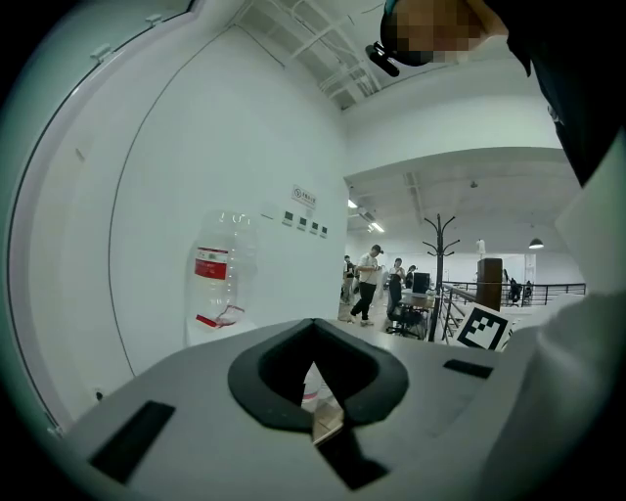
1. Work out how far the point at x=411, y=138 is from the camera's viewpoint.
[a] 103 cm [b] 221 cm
a
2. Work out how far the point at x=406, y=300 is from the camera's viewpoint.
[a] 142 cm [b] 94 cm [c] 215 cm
c
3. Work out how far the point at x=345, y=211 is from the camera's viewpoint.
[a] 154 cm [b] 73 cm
a
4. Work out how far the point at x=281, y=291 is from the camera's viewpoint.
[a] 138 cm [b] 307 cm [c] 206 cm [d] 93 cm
d
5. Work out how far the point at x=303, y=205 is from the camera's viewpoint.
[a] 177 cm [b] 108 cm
b
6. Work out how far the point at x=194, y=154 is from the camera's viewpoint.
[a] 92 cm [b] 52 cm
b
